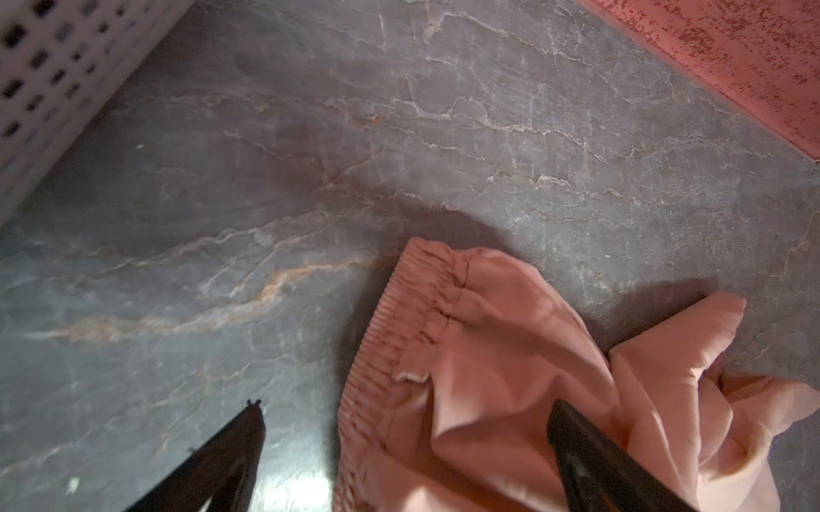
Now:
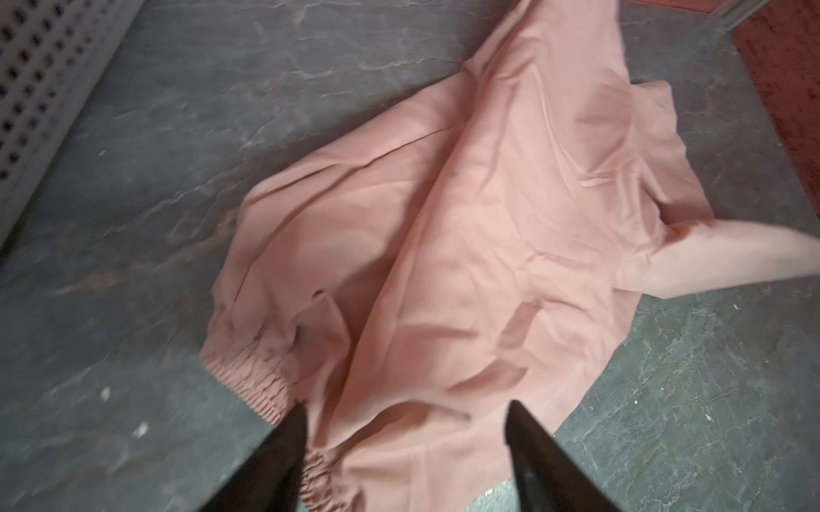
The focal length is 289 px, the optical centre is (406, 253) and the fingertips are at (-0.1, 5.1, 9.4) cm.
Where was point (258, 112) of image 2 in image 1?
[352, 145]
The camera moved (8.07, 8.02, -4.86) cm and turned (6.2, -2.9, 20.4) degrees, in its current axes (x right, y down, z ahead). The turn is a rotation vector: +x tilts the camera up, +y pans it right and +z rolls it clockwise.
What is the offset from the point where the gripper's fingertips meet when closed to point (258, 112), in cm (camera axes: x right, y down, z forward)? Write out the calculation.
Match in image 1: (352, 145)
Lens distortion: small
Corrected for the turn = (352, 145) rotated by (-6.2, 2.9, -20.4) degrees = (341, 201)
Shift in y = 201 − 112 = 89 px
Pixels from centre = 201 − 253 = -52 px
Depth = (focal length × move down − pixels from centre × move ahead) ÷ shift = (289 × 8.02 − (-52) × (-4.86)) ÷ 89 = (2317.78 − 252.72) ÷ 89 = 2065.06 ÷ 89 = 23.2 cm
Right of the camera ≈ -11.9 cm
Down from the camera ≈ -10.7 cm
From the fingertips = (right, down, depth) − fingertips = (-11.9, -10.7, 23.2) − (-0.1, 5.1, 9.4) = (-11.8, -15.8, 13.8) cm
Between the fingers? no
